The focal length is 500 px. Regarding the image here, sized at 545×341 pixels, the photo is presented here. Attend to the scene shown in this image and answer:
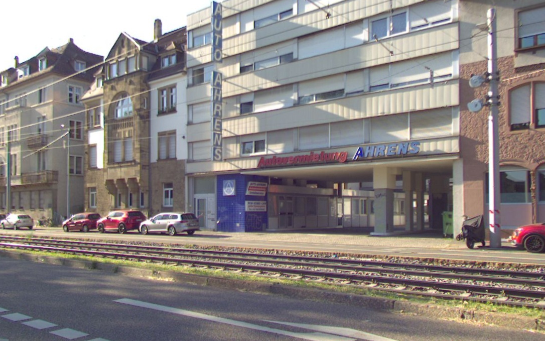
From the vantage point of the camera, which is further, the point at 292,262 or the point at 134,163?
the point at 134,163

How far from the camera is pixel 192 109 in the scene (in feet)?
123

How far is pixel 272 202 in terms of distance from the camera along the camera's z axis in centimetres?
3628

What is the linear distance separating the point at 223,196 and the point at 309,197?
8207 millimetres

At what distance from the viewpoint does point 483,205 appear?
976 inches

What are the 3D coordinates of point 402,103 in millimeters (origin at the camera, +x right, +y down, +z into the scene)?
(6819, -3425, 27445)

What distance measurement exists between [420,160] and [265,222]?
12.9 metres

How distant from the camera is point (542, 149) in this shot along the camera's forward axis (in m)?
23.5

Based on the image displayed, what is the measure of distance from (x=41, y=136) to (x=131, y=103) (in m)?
17.0

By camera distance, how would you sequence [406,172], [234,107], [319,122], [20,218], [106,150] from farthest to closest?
[20,218] → [106,150] → [234,107] → [406,172] → [319,122]

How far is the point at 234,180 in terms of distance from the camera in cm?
3461

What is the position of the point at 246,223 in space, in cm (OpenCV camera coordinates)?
(-180, 355, 3403)

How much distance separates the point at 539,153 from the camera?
77.3ft

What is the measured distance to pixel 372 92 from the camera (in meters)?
28.7

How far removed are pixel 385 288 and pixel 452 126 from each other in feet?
60.9

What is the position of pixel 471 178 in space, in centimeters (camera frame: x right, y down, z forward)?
(957, 39, 2522)

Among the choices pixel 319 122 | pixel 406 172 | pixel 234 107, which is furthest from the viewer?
pixel 234 107

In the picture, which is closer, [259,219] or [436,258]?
[436,258]

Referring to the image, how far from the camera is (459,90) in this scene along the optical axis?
25.8m

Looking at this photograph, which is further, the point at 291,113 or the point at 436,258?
the point at 291,113

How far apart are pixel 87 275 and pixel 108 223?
26.8m

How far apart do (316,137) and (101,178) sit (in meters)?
22.7

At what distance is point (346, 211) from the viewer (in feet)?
147
